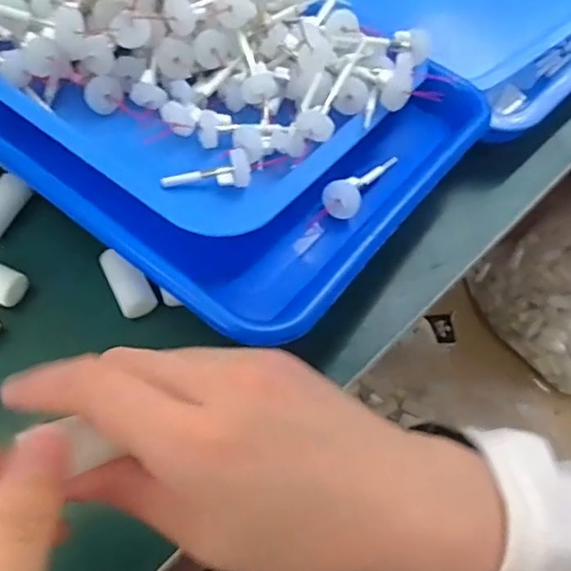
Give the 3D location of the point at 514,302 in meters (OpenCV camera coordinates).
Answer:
(0.416, 0.030, 1.062)

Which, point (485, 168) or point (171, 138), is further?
point (485, 168)

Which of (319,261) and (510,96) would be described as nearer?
(319,261)

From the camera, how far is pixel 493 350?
111.7 centimetres

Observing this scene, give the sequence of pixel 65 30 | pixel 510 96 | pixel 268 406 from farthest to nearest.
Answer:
pixel 510 96
pixel 65 30
pixel 268 406

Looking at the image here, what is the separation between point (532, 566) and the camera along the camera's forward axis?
189 mm

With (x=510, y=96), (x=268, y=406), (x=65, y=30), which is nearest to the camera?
(x=268, y=406)

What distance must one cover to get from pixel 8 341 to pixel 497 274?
92.8cm

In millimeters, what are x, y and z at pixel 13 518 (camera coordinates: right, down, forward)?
(-73, 63, 157)

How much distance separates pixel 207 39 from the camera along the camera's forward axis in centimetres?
34.2

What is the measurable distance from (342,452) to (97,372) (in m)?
0.081

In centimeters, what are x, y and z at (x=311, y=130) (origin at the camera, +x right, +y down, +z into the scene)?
(1.4, -8.6, 32.6)

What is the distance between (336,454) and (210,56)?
0.828 feet

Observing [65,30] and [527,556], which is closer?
[527,556]

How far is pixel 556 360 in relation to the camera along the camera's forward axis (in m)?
1.041

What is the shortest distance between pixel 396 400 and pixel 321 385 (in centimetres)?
66.5

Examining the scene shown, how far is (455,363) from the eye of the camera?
1093mm

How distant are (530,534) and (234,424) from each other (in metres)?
0.107

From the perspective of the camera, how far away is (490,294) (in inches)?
43.10

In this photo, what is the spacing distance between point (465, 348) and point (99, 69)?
0.921m

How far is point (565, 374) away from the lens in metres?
1.048

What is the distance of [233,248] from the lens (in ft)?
1.090

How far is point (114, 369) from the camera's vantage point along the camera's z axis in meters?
0.179
